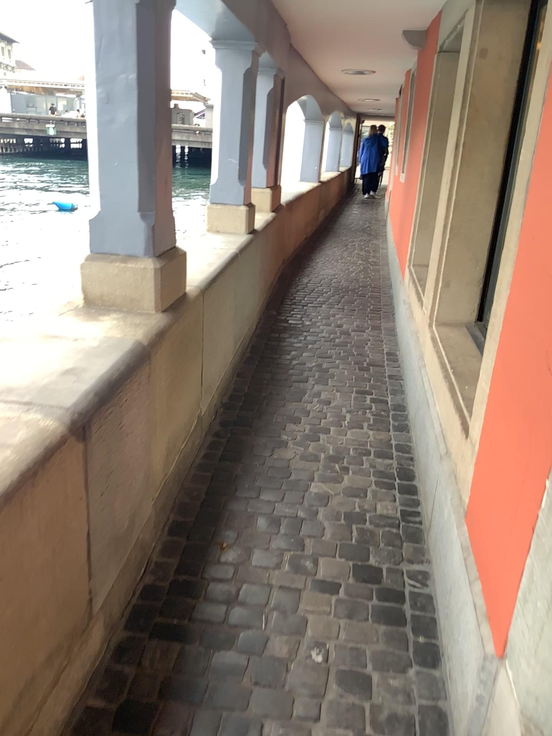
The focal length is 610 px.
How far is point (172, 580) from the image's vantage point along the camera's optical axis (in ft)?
6.31

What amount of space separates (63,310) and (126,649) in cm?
108

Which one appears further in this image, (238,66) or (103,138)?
(238,66)

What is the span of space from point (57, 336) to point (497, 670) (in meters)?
1.41

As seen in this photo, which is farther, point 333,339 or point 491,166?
point 333,339

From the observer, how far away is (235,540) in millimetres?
2117

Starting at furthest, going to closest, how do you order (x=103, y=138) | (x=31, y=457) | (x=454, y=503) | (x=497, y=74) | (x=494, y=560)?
(x=497, y=74)
(x=103, y=138)
(x=454, y=503)
(x=494, y=560)
(x=31, y=457)

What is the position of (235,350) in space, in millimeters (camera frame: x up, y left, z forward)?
(57, 242, 3783)

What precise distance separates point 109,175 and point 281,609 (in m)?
1.47

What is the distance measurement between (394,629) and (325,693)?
0.31m

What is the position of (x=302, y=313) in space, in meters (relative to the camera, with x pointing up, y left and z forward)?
(0.36, -0.21, 4.75)

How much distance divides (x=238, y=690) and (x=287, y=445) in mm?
1335

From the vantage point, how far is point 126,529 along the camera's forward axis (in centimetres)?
182

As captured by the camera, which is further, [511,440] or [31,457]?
[511,440]

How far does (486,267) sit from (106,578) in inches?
73.7

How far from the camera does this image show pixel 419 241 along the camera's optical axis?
405 cm

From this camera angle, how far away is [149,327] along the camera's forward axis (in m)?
1.94

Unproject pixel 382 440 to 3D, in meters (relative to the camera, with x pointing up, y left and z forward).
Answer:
(-0.38, -0.51, 2.88)

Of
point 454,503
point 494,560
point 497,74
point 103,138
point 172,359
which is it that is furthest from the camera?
point 497,74

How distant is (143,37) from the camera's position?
1.82 m

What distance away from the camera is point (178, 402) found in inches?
94.5

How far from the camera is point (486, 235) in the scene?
259 cm

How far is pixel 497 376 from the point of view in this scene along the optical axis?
1.48 metres
